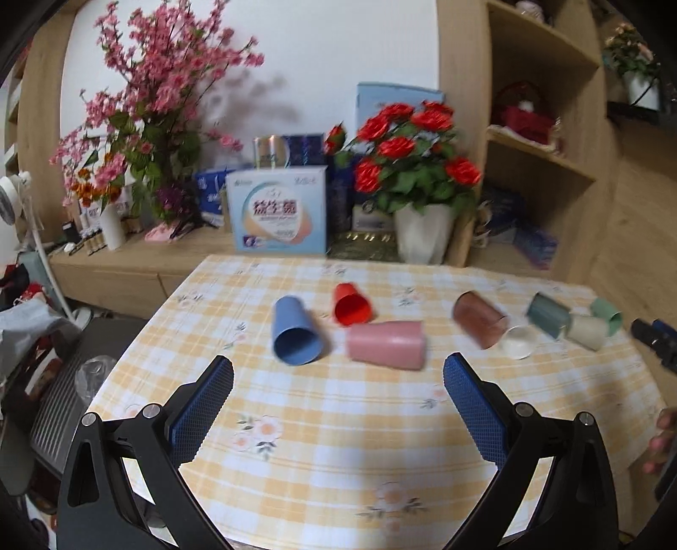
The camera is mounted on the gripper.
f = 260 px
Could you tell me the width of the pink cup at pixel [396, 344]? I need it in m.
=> 0.063 m
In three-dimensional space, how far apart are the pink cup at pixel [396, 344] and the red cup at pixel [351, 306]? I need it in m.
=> 0.135 m
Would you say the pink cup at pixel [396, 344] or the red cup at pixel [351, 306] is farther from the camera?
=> the red cup
